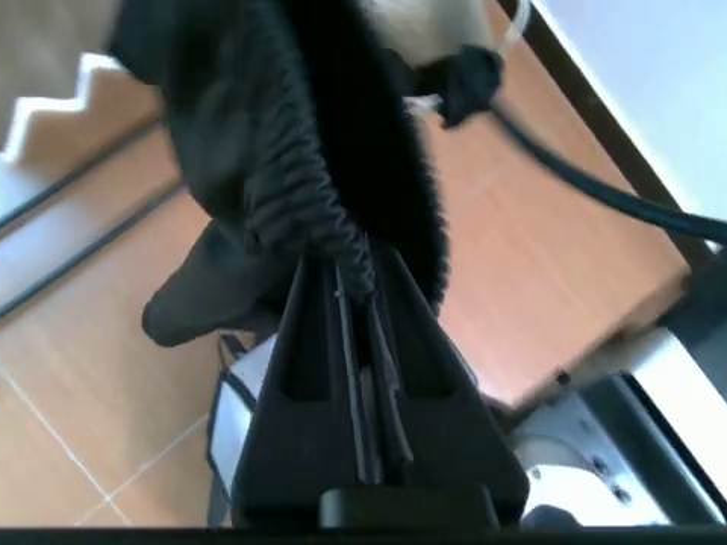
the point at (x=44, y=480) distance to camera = 1007mm
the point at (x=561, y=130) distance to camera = 1573mm
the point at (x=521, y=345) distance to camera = 1424mm
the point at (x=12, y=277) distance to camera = 1041mm
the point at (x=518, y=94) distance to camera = 1544mm
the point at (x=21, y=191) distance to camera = 1067mm
